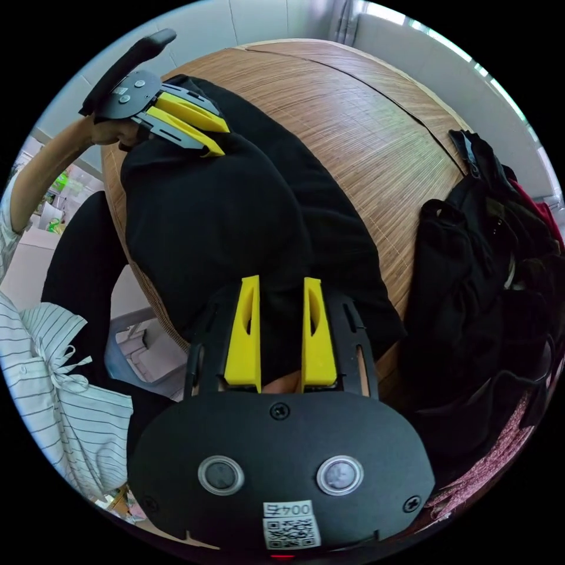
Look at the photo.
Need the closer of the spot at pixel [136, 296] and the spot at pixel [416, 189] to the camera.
The spot at pixel [416, 189].
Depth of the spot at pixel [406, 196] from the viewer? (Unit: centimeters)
Around 20.7 centimetres.
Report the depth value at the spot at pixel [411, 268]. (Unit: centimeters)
Around 20.4 centimetres.
